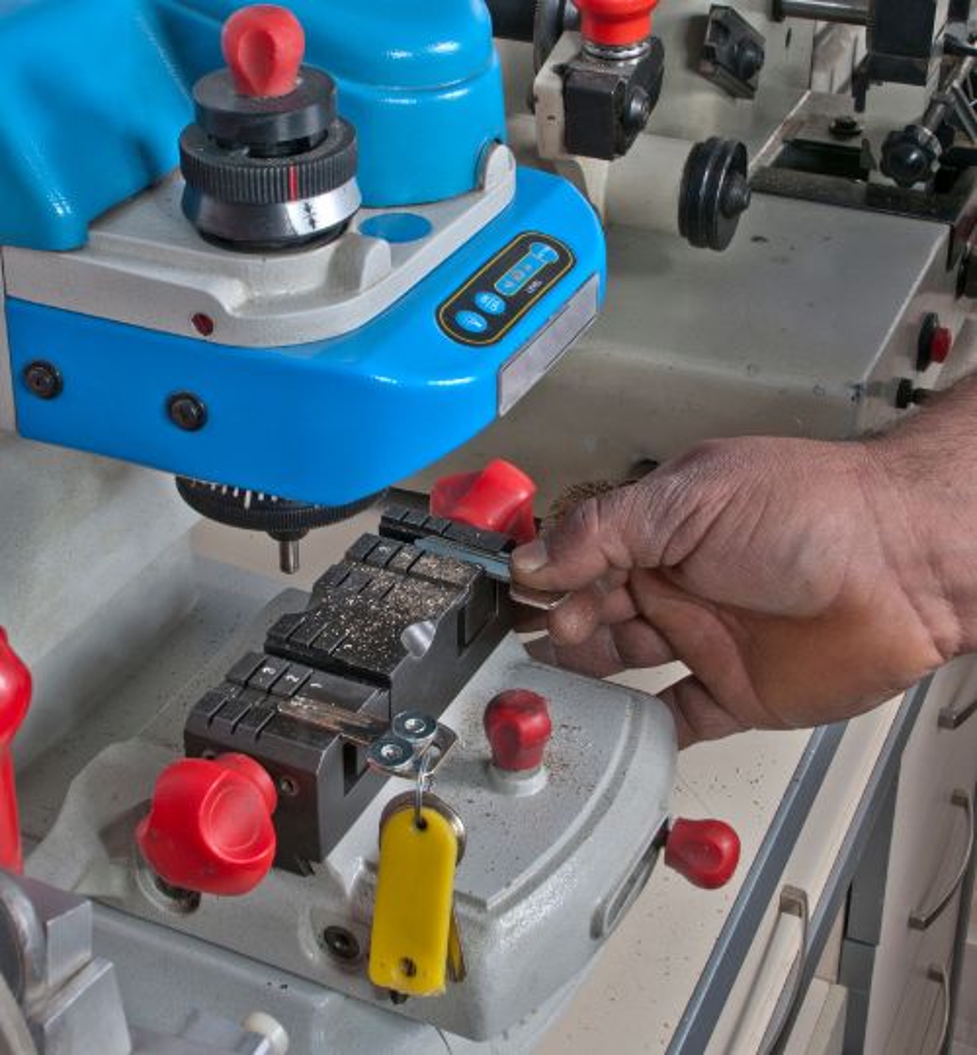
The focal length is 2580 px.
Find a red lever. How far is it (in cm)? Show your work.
Pixel: (212, 825)
Opposite edges: (182, 887), (243, 755)
Apparent size = sqrt((243 - 182)^2 + (887 - 755)^2) = 145 px
True size ≈ 4.5 cm
Depth = focal length * true size / apparent size = 2580 * 4.5 / 145 = 80.1 cm
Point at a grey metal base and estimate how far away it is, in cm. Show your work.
Pixel: (280, 928)
Opposite edges: (34, 852), (649, 858)
Apparent size = sqrt((649 - 34)^2 + (858 - 852)^2) = 615 px
True size ≈ 20.5 cm
Depth = focal length * true size / apparent size = 2580 * 20.5 / 615 = 86.0 cm
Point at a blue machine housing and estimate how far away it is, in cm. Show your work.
Pixel: (305, 387)
Opposite edges: (24, 434), (598, 276)
Apparent size = sqrt((598 - 24)^2 + (434 - 276)^2) = 595 px
True size ≈ 18.5 cm
Depth = focal length * true size / apparent size = 2580 * 18.5 / 595 = 80.2 cm
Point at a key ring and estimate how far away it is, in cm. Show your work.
Pixel: (423, 784)
Opposite edges: (415, 827), (432, 745)
Apparent size = sqrt((432 - 415)^2 + (827 - 745)^2) = 84 px
True size ≈ 2.6 cm
Depth = focal length * true size / apparent size = 2580 * 2.6 / 84 = 79.9 cm
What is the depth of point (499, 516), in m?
0.971
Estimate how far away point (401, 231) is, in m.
0.816
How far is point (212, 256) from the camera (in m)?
0.782
